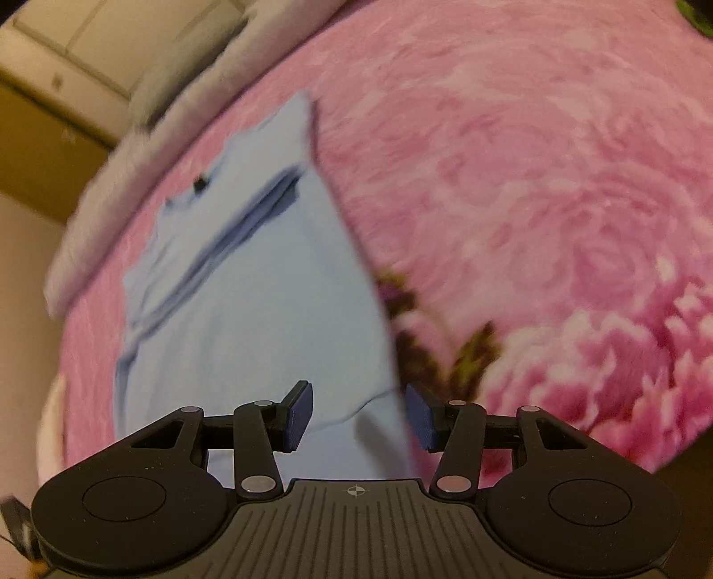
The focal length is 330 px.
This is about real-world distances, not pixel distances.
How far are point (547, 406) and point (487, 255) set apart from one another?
9.5 cm

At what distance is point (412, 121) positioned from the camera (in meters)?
0.268

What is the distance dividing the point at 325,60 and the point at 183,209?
34.8 cm

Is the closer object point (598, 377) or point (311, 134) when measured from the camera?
point (598, 377)

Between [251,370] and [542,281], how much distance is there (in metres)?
0.224

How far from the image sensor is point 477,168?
208 mm

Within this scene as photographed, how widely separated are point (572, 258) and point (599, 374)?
0.213 feet

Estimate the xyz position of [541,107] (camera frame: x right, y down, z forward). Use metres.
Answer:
(0.154, -0.156, 0.191)

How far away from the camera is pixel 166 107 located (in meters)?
0.593

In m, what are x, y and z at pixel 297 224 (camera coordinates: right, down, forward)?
(-0.046, -0.073, 0.292)

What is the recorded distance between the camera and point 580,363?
0.130 meters

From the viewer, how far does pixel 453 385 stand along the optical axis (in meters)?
0.167

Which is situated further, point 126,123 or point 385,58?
point 126,123

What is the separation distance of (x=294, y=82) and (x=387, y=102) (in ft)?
0.851

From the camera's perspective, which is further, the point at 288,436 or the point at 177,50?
the point at 177,50

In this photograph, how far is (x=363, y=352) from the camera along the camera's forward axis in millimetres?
197

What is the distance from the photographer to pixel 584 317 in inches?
5.33

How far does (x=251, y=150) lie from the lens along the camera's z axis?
0.413m

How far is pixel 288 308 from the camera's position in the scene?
26.1cm

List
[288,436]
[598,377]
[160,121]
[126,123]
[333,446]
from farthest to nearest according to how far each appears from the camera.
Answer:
[126,123], [160,121], [333,446], [598,377], [288,436]

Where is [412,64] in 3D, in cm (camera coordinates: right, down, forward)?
(7.7, -28.4, 30.7)

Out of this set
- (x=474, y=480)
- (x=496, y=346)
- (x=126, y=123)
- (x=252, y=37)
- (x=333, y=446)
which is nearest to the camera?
(x=474, y=480)

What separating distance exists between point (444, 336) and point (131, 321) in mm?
483
